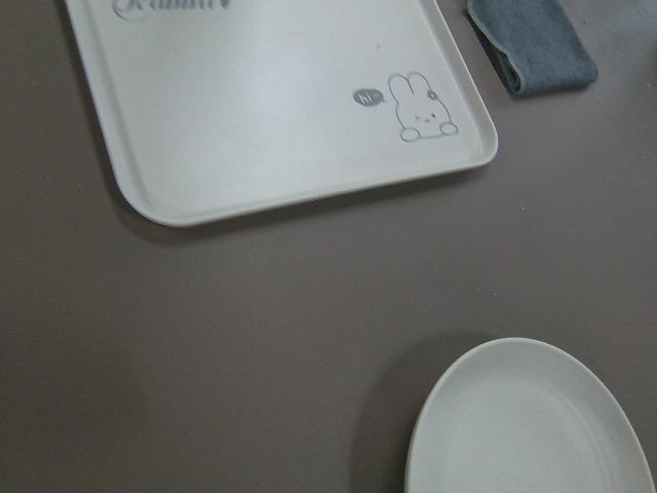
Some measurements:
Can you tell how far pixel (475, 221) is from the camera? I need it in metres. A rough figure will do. About 0.41 metres.
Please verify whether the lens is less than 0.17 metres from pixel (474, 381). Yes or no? No
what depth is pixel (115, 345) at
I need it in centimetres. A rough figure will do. It's about 29 centimetres away.
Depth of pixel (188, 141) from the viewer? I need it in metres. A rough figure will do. Depth: 0.35 metres.
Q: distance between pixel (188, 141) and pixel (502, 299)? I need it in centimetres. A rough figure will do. Estimated: 28 centimetres.
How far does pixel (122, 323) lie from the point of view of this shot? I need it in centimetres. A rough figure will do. Pixel (122, 323) sits about 29 centimetres away.
